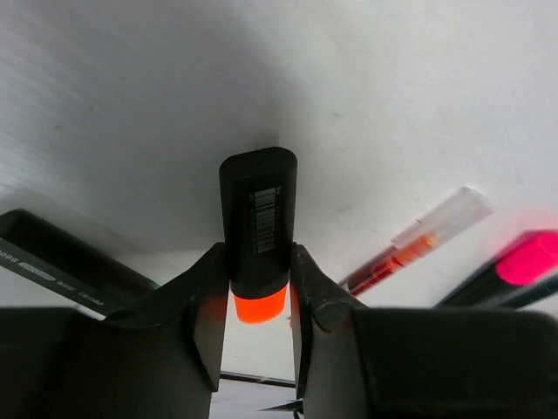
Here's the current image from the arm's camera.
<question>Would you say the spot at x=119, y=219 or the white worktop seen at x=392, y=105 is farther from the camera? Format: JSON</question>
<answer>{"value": "spot at x=119, y=219"}</answer>
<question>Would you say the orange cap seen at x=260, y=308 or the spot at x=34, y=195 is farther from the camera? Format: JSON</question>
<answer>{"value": "orange cap seen at x=260, y=308"}</answer>
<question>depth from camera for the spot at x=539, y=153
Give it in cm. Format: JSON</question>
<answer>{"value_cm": 13.4}</answer>
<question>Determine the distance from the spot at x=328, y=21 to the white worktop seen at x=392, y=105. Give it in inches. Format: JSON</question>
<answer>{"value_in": 1.4}</answer>
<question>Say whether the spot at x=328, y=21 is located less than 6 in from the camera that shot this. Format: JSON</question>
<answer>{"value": true}</answer>
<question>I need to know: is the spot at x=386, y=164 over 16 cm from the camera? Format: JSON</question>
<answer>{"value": false}</answer>
